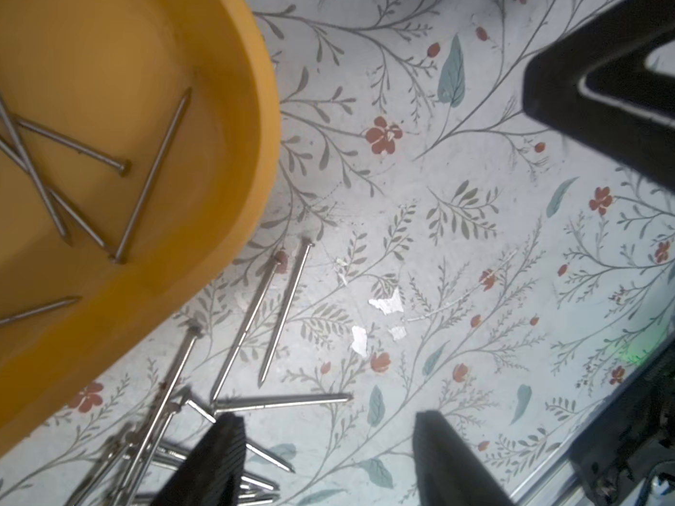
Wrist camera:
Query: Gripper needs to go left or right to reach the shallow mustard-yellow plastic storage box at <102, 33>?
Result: left
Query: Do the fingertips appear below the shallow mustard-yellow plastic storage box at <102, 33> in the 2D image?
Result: yes
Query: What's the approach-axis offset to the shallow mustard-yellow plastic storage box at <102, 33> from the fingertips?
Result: 8.0 cm
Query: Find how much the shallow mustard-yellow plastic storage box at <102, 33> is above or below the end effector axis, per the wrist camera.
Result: up: 10.0 cm
